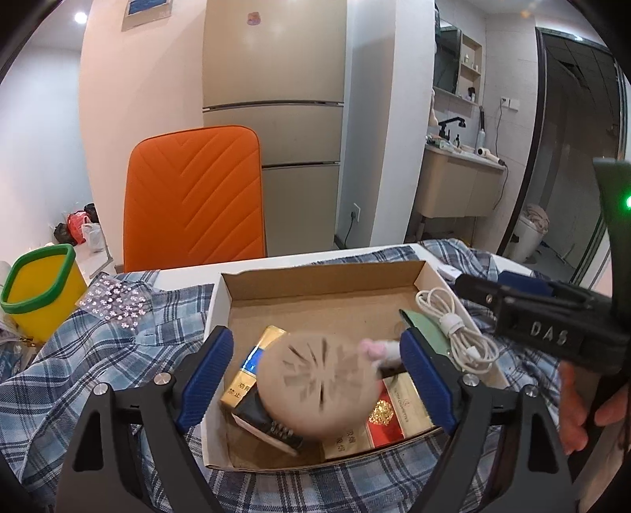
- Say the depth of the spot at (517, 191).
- 129.9 centimetres or so.
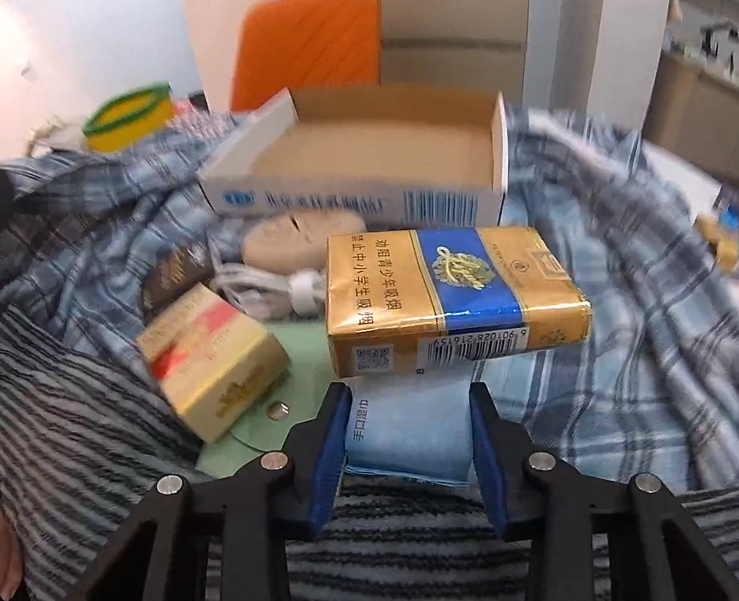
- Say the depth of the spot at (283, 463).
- 7.6 centimetres or so.
